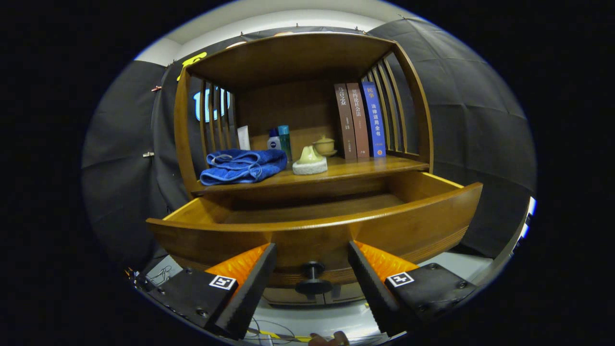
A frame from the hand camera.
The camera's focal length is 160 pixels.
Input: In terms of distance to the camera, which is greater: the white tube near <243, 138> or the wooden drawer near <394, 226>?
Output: the white tube
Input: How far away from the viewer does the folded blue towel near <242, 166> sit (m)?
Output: 0.313 meters
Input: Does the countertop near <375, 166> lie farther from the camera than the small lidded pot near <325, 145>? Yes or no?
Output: no
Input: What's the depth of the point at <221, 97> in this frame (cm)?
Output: 42.4 centimeters
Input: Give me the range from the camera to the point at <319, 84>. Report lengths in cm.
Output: 51.9 centimeters
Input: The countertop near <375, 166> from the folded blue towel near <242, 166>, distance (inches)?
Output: 11.1 inches
